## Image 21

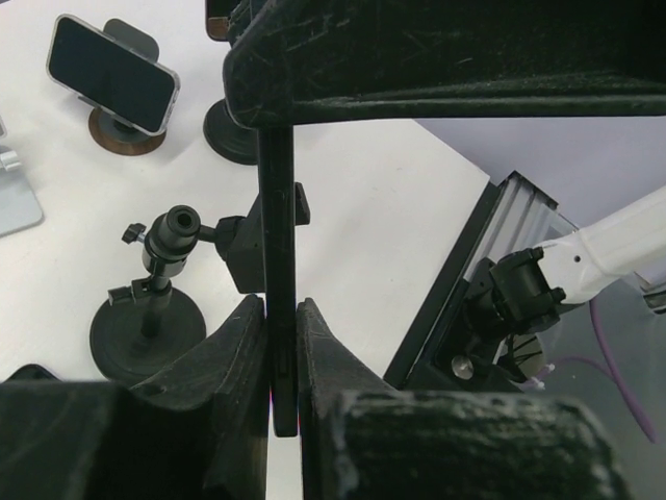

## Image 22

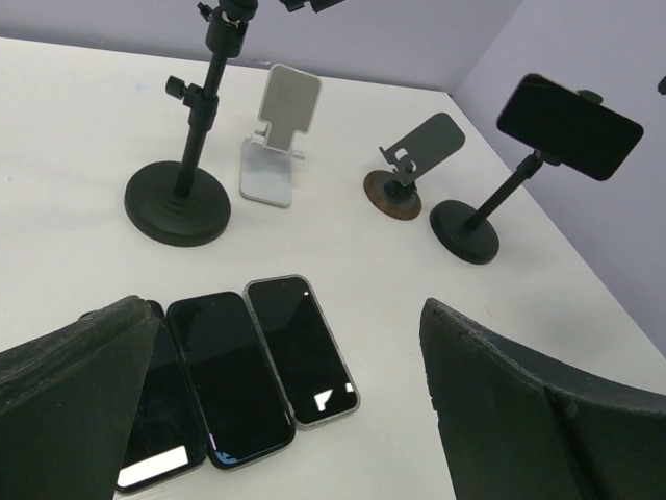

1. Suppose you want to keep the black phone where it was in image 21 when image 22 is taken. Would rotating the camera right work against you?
no
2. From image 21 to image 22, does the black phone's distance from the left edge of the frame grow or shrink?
grow
